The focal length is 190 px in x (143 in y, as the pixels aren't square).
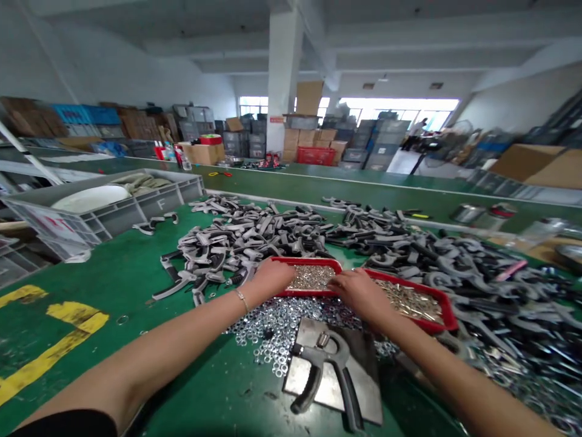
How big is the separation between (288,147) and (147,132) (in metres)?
5.176

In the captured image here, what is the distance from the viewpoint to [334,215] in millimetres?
943

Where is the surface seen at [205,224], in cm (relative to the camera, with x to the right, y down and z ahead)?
(-36.0, 3.6, 75.7)

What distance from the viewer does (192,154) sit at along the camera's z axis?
1695 mm

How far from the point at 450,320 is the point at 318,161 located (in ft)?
12.623

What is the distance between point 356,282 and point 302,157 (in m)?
3.912

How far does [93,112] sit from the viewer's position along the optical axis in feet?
6.563

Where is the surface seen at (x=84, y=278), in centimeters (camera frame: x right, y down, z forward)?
(-56.0, 21.7, 45.3)

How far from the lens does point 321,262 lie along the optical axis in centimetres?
52.4

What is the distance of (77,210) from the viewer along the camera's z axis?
747 mm

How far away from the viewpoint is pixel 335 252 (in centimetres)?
67.2

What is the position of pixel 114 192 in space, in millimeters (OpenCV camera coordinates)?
(-767, -152, 765)

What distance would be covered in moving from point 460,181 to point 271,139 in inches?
143.67

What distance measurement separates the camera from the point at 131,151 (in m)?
1.986

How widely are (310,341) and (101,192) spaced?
1.072 m

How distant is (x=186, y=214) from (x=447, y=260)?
37.07 inches

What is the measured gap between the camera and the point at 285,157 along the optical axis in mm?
4402

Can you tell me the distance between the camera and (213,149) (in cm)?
169.5
